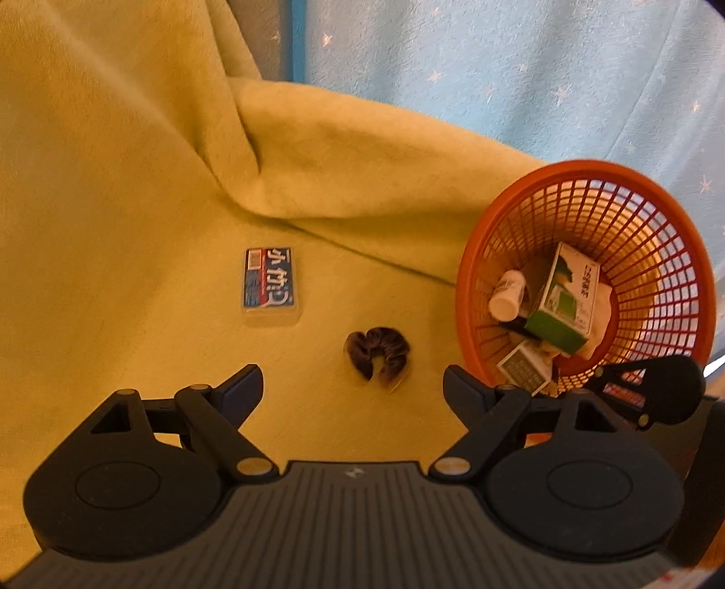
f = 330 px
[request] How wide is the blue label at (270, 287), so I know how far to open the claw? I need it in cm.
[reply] 4.9 centimetres or so.
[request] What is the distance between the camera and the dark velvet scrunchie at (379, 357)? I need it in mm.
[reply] 317 millimetres, roughly.
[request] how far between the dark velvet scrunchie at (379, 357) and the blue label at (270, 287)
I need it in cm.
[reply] Around 12.4 centimetres, point to point.
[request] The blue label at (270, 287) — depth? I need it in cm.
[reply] About 31.2 centimetres.
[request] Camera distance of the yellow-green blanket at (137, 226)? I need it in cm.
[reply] The depth is 24.8 centimetres.
